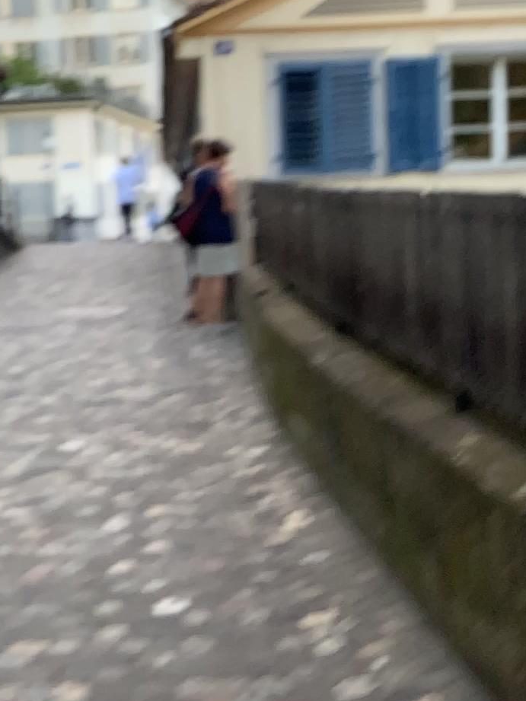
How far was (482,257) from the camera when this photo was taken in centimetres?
339

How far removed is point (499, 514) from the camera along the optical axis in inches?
118

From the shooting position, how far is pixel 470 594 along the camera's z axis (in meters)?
3.25

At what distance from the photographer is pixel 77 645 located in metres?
3.57

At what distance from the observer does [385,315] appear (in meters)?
4.62

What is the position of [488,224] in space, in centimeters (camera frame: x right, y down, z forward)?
(60, -34, 331)

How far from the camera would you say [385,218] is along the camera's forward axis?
439 cm

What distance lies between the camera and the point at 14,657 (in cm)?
348

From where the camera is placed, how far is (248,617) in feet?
12.4

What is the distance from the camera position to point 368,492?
4.52m
